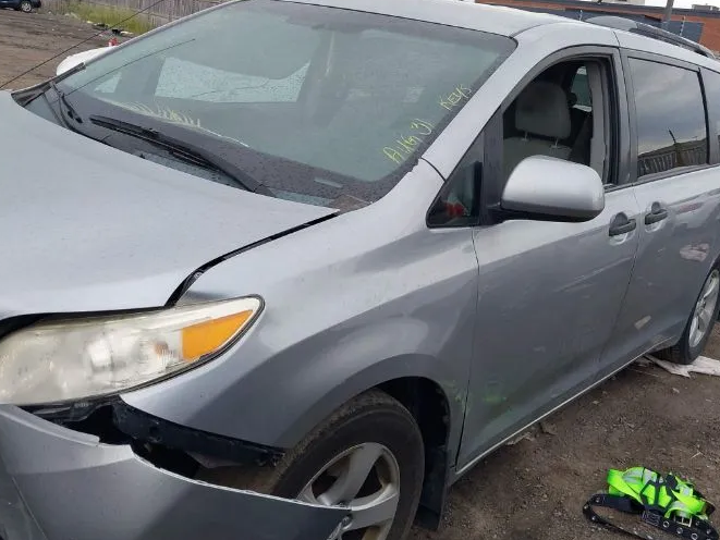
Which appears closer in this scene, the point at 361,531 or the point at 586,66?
the point at 361,531

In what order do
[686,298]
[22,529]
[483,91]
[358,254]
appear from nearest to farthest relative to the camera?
[22,529], [358,254], [483,91], [686,298]

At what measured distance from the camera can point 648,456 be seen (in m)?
3.85

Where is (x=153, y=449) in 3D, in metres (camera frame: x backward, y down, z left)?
(-1.72, 0.39, 0.45)

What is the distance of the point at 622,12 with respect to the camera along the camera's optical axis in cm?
3813

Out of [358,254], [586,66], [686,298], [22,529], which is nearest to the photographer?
[22,529]

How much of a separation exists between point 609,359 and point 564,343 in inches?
25.9

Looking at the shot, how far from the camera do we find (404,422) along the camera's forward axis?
7.39 ft

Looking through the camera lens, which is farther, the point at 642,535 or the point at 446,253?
the point at 642,535

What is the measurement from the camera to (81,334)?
1.71 m

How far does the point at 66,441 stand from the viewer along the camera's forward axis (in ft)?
5.34

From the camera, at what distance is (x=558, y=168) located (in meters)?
2.40

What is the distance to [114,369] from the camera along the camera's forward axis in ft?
5.60

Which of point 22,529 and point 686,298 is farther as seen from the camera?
point 686,298

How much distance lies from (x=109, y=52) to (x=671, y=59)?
105 inches

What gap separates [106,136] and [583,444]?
106 inches

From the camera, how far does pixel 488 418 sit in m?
2.73

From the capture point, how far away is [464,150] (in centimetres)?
238

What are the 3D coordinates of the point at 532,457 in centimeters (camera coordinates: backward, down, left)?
(-367, 89, -81)

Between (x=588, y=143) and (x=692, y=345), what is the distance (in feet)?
7.47

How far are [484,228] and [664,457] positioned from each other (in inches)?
83.0

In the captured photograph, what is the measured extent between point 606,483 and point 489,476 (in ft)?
1.85

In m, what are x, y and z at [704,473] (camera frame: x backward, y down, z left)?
(-3.76, 0.99, -1.68)
